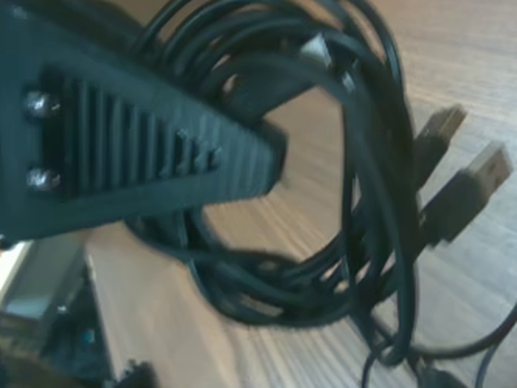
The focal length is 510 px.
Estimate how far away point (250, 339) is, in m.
0.412
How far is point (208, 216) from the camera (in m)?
0.549
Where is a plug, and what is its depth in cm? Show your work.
Location: (460, 200)
Endpoints: (450, 180), (480, 210)
Size in the image = √((480 - 450)² + (210 - 180)²) = 42 px
Real size ≈ 1.2 cm
Depth = focal length × real size / size in the image = 510 × 1.2 / 42 = 14.6 cm
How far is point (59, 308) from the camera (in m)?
2.343
